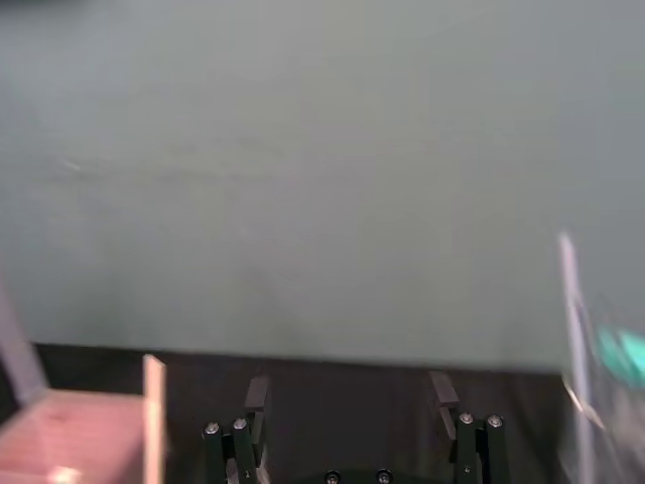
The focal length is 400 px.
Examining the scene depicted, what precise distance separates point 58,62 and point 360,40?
0.511 m

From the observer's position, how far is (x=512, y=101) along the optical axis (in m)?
0.569

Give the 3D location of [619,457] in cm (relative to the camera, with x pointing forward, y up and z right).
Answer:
(25.5, -13.5, 19.0)

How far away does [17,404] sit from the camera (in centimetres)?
43.0

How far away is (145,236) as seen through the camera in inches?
30.35

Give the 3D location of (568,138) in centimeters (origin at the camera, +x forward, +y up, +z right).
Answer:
(57.4, 16.0, 35.3)

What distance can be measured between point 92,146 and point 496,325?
31.36 inches

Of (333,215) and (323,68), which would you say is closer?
(323,68)

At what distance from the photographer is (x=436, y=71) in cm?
57.3

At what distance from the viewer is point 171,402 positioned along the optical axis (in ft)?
1.367

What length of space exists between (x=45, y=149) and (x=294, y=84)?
19.57 inches

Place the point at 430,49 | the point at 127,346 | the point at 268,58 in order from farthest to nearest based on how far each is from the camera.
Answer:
1. the point at 127,346
2. the point at 268,58
3. the point at 430,49

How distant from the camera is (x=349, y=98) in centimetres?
60.8

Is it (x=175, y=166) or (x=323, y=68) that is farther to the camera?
(x=175, y=166)

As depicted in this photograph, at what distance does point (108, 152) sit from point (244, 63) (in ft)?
1.011

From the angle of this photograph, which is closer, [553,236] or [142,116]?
[553,236]

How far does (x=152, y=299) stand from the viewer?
0.830 metres

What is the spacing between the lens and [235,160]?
679mm

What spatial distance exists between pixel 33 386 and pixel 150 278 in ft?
1.302

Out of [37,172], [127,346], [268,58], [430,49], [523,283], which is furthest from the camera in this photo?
[127,346]

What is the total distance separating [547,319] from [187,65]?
0.736 meters

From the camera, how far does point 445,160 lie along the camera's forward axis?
617mm

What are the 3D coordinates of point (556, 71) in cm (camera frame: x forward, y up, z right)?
(54.6, 24.7, 32.0)
